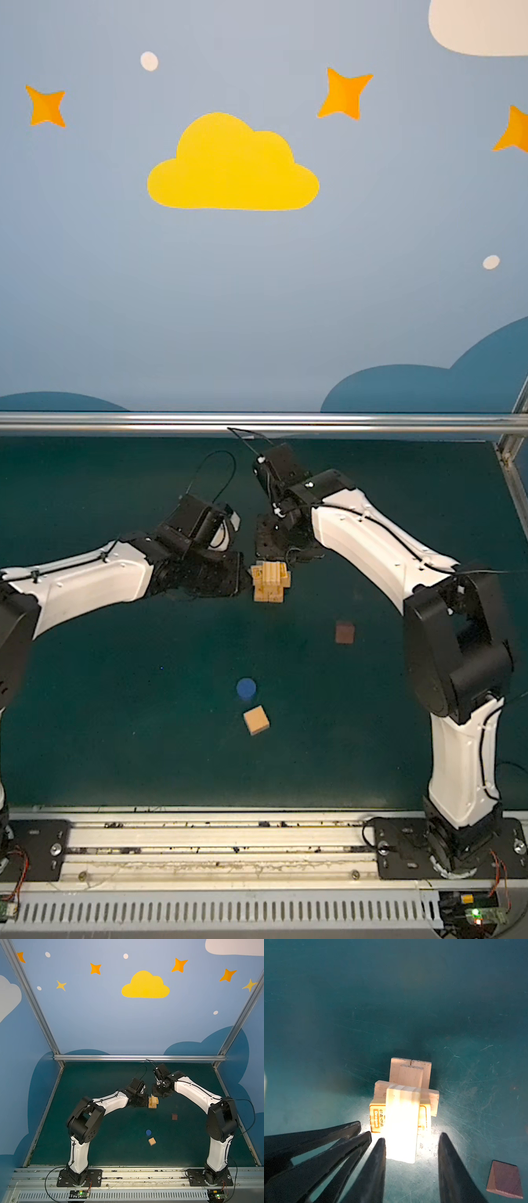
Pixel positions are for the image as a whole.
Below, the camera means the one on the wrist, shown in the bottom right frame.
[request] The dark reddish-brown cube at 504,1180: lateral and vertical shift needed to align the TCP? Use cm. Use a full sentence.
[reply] The gripper is lined up with the dark reddish-brown cube at 504,1180 once it moves 12.0 centimeters right and 11.0 centimeters down.
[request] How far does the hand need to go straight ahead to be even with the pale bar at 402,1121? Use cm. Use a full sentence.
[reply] The axial distance from the jaws to the pale bar at 402,1121 is 2.6 centimeters.
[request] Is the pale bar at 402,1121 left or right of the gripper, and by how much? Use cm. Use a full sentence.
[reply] The lateral shift required before the jaws line up with the pale bar at 402,1121 is 0.1 centimeters left.
